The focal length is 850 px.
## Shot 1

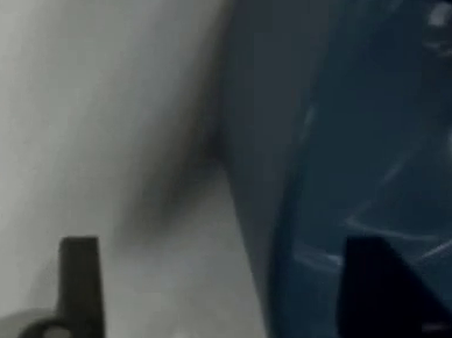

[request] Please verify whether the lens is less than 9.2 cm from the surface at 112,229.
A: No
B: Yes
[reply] A
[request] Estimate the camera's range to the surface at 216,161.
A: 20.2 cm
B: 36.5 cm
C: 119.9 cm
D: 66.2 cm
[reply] A
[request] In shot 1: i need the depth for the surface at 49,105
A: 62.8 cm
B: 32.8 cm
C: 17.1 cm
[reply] C
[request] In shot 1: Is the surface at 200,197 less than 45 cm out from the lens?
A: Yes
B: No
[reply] A
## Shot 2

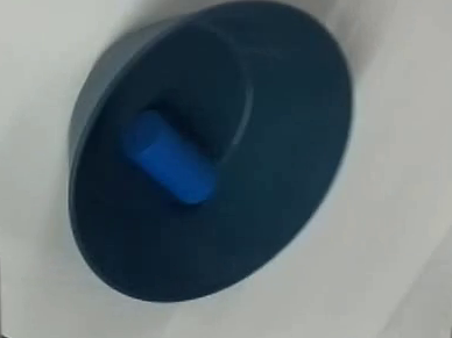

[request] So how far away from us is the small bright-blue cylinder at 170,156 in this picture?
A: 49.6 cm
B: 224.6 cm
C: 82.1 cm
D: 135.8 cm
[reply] A
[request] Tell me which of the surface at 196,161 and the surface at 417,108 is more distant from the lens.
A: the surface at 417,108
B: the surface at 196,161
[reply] A
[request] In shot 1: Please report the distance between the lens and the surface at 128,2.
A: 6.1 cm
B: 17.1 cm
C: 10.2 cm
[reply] B
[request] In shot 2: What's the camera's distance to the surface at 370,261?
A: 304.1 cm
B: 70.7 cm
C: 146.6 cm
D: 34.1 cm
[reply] B
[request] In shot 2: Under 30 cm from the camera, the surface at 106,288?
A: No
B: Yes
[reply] A
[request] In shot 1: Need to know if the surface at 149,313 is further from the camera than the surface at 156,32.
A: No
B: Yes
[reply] B
